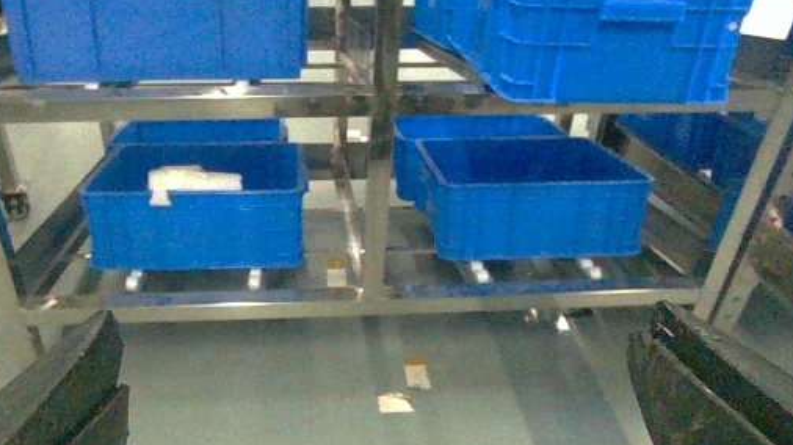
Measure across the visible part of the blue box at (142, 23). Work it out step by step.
Real size: about 45.4 cm
Edges: (9, 25), (308, 21)
Size in the image = sqrt((308 - 9)^2 + (25 - 21)^2) = 299 px
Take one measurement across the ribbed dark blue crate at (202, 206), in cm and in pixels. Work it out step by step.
Real size: about 40.7 cm
Edges: (85, 208), (301, 205)
Size in the image = sqrt((301 - 85)^2 + (208 - 205)^2) = 216 px
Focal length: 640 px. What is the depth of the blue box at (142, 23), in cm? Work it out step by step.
Depth = focal length * real size / size in the image = 640 * 45.4 / 299 = 97.2 cm
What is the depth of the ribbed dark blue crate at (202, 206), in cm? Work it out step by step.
Depth = focal length * real size / size in the image = 640 * 40.7 / 216 = 120.6 cm
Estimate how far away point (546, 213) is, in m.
1.26
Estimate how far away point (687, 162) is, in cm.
158.9
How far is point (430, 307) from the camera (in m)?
1.21
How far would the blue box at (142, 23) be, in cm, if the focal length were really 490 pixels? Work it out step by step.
Depth = focal length * real size / size in the image = 490 * 45.4 / 299 = 74.4 cm
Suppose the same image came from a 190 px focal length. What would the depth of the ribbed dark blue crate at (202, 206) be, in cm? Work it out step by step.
Depth = focal length * real size / size in the image = 190 * 40.7 / 216 = 35.8 cm
